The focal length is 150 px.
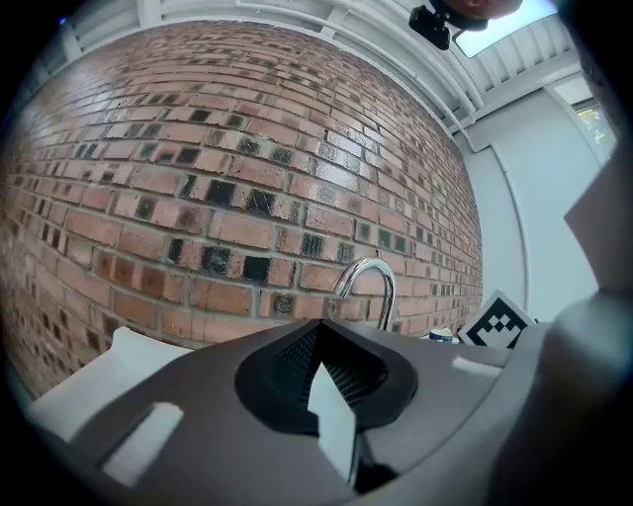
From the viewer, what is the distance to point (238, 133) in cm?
25.3

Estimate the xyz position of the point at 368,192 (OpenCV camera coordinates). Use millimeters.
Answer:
(138, -158, 373)

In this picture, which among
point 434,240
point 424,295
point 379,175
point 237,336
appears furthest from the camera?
point 434,240

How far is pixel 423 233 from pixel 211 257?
61.6 cm

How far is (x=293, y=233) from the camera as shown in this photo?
11.21 inches

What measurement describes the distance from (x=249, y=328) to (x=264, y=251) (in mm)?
143

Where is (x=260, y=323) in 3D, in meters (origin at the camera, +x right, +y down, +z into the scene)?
(-0.102, 0.133, 0.246)

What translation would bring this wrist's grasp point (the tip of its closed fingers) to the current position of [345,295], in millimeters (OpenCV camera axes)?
(35, 13, 105)

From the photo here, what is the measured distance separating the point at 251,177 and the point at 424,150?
82.7 centimetres

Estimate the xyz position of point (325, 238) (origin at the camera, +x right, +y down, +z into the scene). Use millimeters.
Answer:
(19, -26, 311)

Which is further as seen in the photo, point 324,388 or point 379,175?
point 379,175

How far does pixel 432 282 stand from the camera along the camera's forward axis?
0.47 metres

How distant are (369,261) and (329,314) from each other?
147 mm

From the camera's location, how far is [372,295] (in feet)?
1.14

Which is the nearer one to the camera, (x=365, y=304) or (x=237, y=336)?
(x=237, y=336)

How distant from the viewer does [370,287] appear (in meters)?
0.35

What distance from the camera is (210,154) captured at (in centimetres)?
22.9

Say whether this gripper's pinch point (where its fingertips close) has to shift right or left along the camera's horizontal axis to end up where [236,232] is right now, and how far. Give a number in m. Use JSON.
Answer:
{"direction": "left", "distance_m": 0.149}

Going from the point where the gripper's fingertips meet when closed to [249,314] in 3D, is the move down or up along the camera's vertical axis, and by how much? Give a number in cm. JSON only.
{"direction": "down", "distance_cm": 6.1}

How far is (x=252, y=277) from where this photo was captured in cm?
24.9

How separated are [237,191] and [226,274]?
0.503 ft

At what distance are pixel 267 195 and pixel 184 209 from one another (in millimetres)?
157

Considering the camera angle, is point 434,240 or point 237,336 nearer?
point 237,336

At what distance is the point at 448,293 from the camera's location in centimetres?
52.7

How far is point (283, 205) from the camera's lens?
282 millimetres

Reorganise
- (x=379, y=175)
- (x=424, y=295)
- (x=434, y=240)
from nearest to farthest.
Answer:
(x=379, y=175), (x=424, y=295), (x=434, y=240)

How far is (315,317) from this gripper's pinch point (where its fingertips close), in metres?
0.19
